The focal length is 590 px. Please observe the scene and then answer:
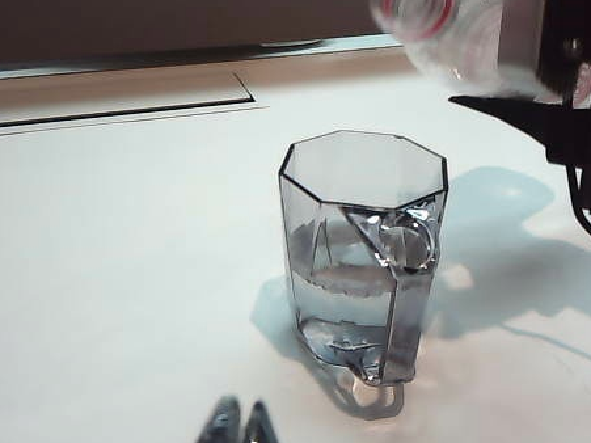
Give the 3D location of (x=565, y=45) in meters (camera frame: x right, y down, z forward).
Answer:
(0.108, -0.070, 0.234)

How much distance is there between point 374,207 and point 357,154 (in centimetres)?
6.9

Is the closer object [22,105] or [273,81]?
[22,105]

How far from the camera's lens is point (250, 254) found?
39.3cm

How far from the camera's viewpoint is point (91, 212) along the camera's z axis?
1.420 ft

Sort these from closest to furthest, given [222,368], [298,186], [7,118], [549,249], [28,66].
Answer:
[298,186] → [222,368] → [549,249] → [7,118] → [28,66]

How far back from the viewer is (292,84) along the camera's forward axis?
0.66m

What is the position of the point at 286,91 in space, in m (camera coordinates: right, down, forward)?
(-0.010, -0.143, 0.642)

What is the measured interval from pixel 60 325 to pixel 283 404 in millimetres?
136

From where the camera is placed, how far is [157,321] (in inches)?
13.37

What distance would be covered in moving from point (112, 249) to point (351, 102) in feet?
1.04

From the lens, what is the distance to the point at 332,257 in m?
0.26

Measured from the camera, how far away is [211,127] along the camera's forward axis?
0.56 m

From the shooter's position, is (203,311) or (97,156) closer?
(203,311)

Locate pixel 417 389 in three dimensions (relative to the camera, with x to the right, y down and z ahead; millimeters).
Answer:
(61, 83, 301)

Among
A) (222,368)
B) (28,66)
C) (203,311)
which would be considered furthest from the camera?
(28,66)

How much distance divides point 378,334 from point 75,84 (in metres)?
0.52

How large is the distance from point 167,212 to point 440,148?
0.817ft

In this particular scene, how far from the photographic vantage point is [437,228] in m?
0.25

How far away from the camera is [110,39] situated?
2.159 ft

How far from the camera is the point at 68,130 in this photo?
55.0cm

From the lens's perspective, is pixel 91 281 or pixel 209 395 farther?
pixel 91 281

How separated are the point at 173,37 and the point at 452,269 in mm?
452
